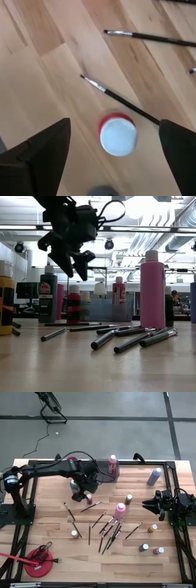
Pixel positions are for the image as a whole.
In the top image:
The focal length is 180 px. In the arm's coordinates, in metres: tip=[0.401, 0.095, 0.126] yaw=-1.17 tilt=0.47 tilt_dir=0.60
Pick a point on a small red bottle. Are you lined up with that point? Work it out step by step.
Small red bottle: pixel (117, 134)
Spot straight below the gripper: (116, 128)
Error right in the picture ≈ 0.000 m
Error up in the picture ≈ -0.004 m
Picture right, in the arm's axes = (cos(yaw), sin(yaw)) = (cos(-1.17), sin(-1.17)) = (0.390, -0.921)
Picture up, in the arm's axes = (-sin(yaw), cos(yaw)) = (0.921, 0.390)
Move = error right × picture right + error up × picture up = 0.000 × (0.390, -0.921) + (-0.004) × (0.921, 0.390) = (-0.004, -0.002) m
Goal = tip + move = (0.401, 0.095) + (-0.004, -0.002) = (0.397, 0.093) m
Length of the move = √((-0.004)² + (-0.002)²) = 0.004 m
Lined up (within 0.02 m)? 0.004 < 0.02, so yes
